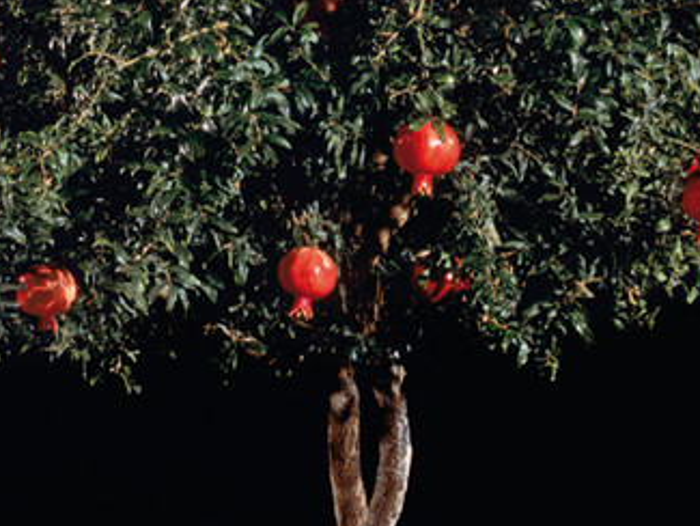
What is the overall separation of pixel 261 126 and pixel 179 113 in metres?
0.25

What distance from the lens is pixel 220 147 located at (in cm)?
398

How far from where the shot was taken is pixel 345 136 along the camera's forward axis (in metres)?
4.01

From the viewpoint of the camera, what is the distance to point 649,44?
161 inches

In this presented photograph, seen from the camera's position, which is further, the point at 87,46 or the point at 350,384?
the point at 350,384

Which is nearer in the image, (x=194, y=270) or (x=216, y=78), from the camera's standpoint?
(x=216, y=78)

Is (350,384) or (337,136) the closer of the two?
(337,136)

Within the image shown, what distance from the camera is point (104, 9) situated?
393 centimetres

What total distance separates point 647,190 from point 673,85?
431 mm

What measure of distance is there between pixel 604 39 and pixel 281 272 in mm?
1175

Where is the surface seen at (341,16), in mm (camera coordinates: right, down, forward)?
(-28, -776, 4362)

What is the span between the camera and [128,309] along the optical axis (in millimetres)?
3977

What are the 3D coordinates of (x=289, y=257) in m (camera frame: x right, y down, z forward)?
(-0.18, -0.02, 4.18)

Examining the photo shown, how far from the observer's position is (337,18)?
4362 millimetres

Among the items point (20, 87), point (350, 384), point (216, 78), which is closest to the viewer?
point (216, 78)

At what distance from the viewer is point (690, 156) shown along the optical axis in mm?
4467

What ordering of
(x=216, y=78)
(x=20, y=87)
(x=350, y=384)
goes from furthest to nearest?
1. (x=350, y=384)
2. (x=20, y=87)
3. (x=216, y=78)

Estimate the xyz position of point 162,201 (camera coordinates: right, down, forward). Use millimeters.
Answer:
(-530, -173, 3896)

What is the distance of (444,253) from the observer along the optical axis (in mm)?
4645

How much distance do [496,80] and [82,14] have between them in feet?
4.01

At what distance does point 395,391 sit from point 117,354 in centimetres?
116

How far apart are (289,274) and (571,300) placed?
0.96 metres

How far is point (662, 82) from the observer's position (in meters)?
4.21
